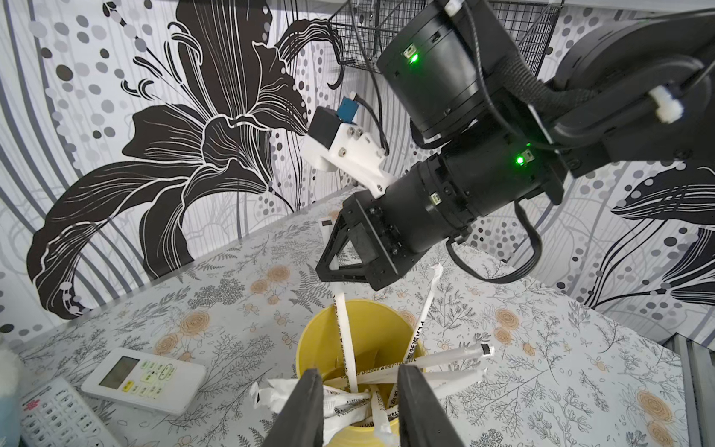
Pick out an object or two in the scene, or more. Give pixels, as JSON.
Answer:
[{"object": "tangled straws", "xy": [439, 359]}]

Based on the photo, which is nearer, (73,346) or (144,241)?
(73,346)

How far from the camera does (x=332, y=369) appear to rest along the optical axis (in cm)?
32.4

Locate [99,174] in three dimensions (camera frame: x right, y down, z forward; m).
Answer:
(-0.361, -0.065, 0.402)

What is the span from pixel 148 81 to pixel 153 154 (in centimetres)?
9.9

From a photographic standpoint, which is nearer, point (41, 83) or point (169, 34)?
point (41, 83)

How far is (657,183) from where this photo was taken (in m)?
0.460

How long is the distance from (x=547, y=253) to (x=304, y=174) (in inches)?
22.17

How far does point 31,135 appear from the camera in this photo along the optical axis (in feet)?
1.111

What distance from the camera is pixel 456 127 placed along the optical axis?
173 millimetres

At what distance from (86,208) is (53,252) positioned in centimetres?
6.9

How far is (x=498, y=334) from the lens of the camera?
47.8 cm

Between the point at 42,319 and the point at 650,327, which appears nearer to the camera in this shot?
the point at 42,319

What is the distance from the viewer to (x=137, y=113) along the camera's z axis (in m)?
0.406

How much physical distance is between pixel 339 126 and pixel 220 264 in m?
0.409

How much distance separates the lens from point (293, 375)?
1.286 ft

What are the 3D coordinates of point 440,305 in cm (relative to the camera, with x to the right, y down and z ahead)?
(14.5, 13.4, 51.1)

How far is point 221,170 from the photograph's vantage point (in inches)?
21.15
